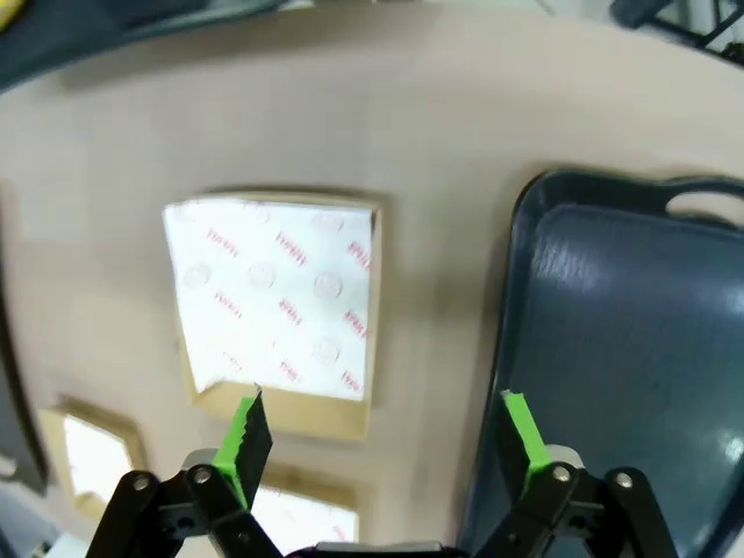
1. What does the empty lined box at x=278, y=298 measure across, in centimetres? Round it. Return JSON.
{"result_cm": 13}
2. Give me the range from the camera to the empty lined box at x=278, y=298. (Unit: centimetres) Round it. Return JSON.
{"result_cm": 28}
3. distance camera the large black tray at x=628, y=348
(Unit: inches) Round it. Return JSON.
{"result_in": 9}
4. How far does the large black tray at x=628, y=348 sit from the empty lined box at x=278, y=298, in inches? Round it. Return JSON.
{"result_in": 9}
